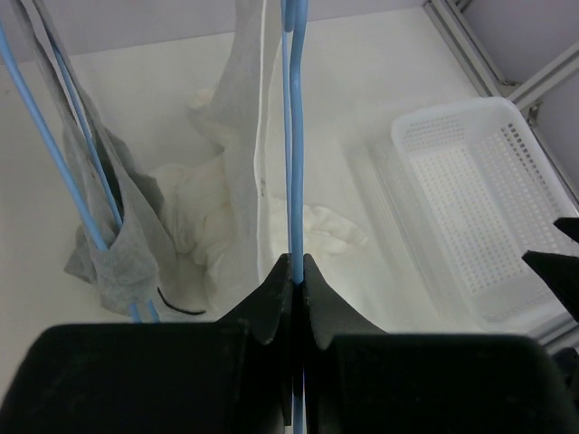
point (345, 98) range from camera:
0.675 meters
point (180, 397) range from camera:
0.030 meters
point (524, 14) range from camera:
0.715 meters
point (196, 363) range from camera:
0.032 meters
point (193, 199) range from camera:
0.537 meters
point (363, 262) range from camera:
0.578 meters
